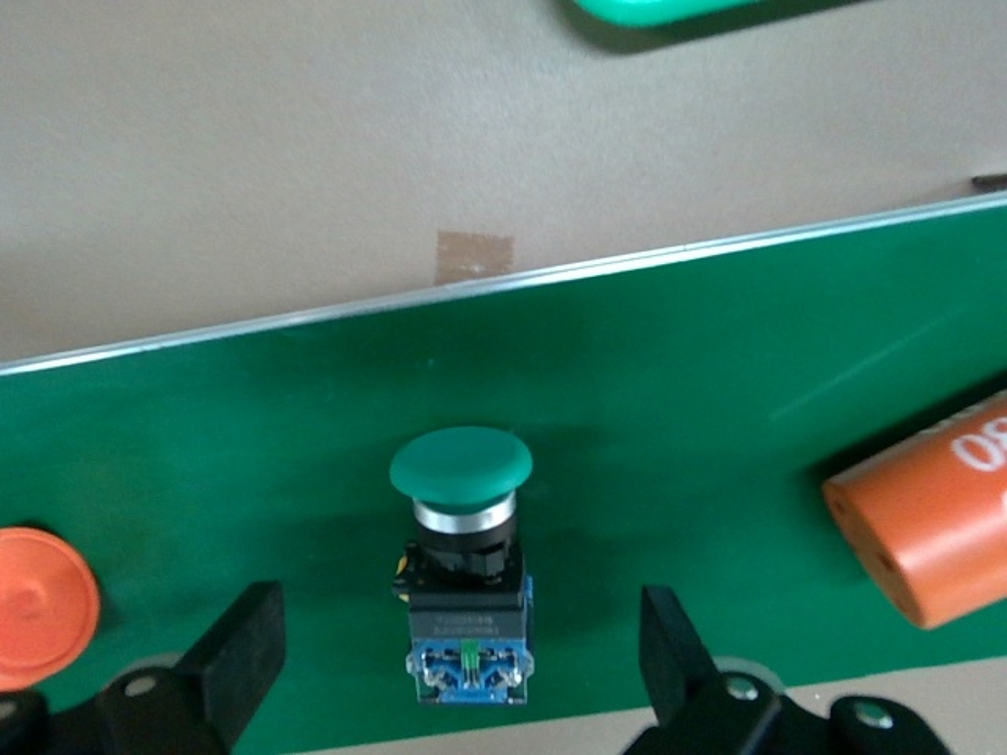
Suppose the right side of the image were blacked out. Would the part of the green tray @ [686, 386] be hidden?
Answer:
yes
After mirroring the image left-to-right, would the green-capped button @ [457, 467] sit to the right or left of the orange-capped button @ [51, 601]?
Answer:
left
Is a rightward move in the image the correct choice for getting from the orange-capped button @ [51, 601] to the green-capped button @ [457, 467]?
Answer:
yes
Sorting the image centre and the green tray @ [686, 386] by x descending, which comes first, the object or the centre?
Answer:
the object
